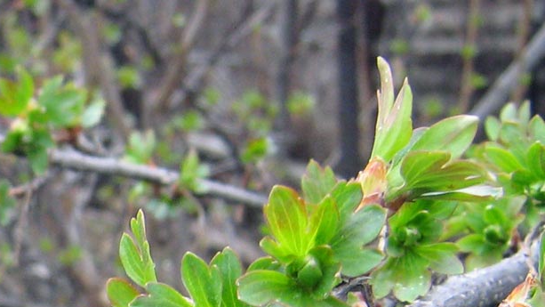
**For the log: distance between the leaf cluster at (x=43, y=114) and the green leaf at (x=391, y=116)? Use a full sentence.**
Measured point to point, the leaf cluster at (x=43, y=114) and the green leaf at (x=391, y=116) are 0.174m apart.

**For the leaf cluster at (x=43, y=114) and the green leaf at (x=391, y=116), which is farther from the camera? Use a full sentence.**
When the leaf cluster at (x=43, y=114) and the green leaf at (x=391, y=116) are compared by camera distance, the farther is the leaf cluster.

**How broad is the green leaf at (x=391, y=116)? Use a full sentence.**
From the image, the width of the green leaf at (x=391, y=116) is estimated at 0.007m.

